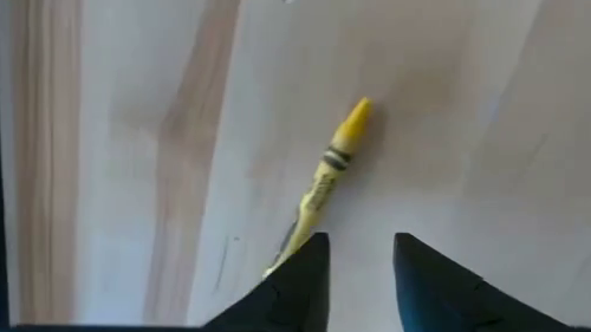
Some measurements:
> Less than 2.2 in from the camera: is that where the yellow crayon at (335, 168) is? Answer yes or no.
No
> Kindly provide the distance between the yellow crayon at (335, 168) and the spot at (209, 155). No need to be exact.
Approximately 2 in
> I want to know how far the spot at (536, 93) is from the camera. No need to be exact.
Approximately 4 in
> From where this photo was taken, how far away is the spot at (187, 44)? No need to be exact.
Approximately 5 in
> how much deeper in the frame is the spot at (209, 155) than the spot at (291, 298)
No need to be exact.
Approximately 3 in
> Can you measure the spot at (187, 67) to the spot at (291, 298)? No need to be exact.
Approximately 4 in
